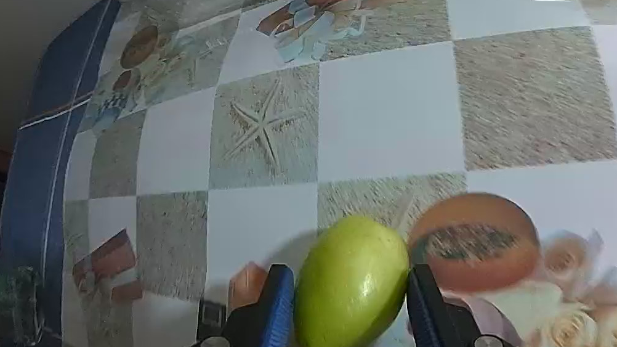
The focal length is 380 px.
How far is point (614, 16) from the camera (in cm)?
13.3
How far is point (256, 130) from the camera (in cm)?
19.5
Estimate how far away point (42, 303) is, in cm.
26.5
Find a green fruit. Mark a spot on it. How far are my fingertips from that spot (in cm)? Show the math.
Where the fingertips would meet: pixel (349, 283), depth ≈ 12.9 cm
Green fruit: pixel (353, 288), depth ≈ 11.5 cm
Ahead = object depth - fingertip depth = 11.5 - 12.9 = -1.4 cm
Right of the fingertips ≈ 0.1 cm
Down from the fingertips ≈ -0.2 cm
Straight-line distance = √(ahead² + right² + down²) = √((-1.4)² + 0.1² + (-0.2)²) = 1.4 cm
